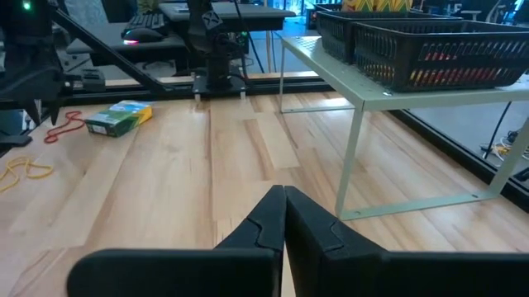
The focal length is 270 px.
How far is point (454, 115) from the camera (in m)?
2.579
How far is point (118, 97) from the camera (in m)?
0.615
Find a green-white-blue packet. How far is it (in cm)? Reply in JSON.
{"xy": [120, 117], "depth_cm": 49.4}
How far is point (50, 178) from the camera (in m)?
0.383
